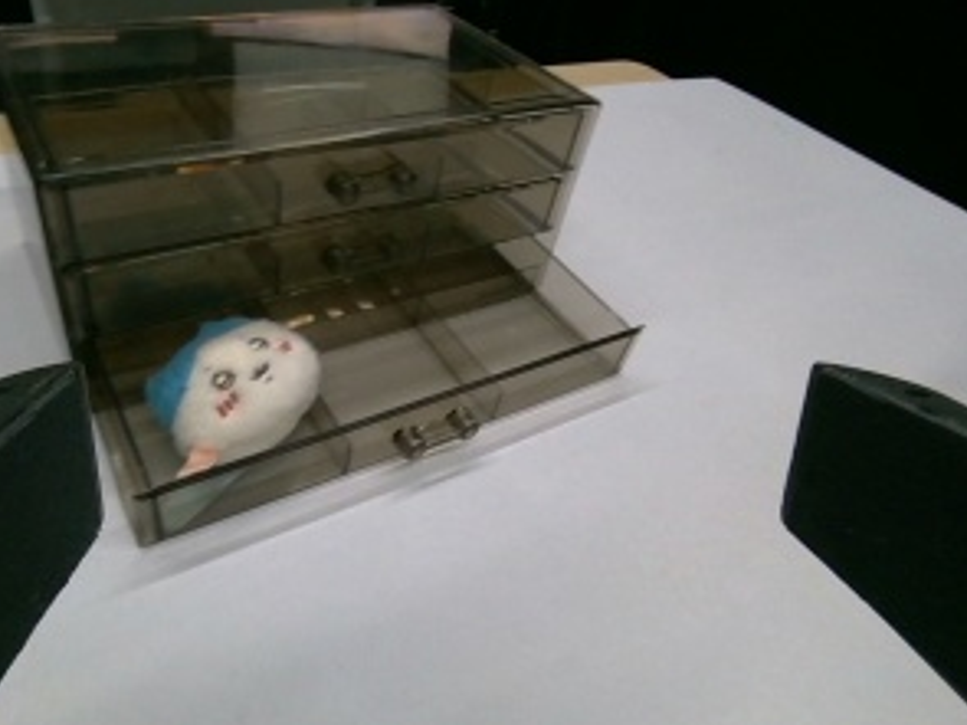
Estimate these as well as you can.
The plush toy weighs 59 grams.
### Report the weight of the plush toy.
59 grams

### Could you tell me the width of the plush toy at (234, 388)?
Roughly 6.1 cm.

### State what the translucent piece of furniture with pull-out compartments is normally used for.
It is normally used for storing and organizing small items.

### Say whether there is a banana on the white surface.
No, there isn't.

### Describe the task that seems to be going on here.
A gripper seems to be putting a plush toy into an open drawer or taking it out.

